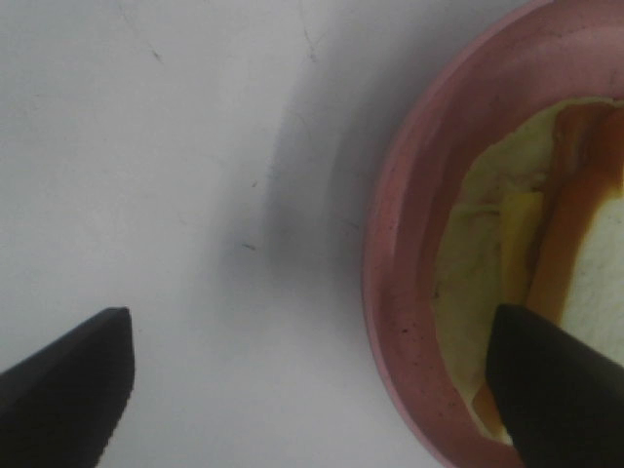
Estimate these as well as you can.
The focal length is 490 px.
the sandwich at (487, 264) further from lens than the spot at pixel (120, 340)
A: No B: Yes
B
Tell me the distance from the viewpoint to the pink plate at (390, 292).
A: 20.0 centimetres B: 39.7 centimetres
A
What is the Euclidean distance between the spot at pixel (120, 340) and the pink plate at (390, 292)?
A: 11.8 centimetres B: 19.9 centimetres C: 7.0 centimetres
A
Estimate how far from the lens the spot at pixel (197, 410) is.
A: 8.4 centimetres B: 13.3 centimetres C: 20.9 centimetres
C
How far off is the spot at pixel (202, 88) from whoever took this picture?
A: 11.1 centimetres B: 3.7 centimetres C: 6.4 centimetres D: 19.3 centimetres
D
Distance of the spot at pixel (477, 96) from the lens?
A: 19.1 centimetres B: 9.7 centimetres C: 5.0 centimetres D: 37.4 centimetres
A
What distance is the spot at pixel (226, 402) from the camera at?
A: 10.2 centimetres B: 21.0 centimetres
B
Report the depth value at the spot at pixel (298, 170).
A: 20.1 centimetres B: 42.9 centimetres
A
